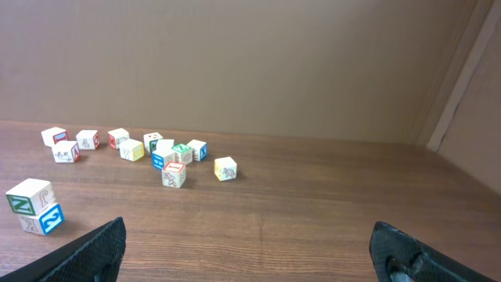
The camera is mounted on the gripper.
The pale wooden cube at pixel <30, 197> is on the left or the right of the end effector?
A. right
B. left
B
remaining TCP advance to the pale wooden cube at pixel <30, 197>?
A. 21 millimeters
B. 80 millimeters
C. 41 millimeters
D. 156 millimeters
D
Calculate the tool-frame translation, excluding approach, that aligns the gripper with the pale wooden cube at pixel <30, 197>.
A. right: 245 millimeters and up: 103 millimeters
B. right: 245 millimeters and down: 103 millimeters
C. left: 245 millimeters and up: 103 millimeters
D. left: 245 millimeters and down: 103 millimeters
D
